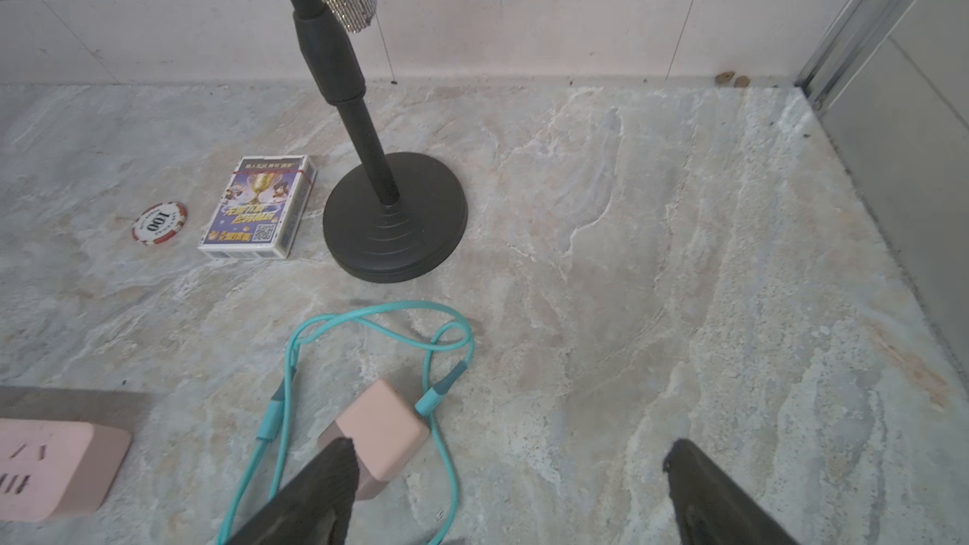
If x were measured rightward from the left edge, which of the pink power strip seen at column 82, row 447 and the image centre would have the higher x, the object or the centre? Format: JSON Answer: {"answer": "the centre"}
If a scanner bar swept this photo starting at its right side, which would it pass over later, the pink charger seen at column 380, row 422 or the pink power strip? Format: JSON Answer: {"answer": "the pink power strip"}
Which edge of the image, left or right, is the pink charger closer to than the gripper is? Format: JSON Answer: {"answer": "left"}
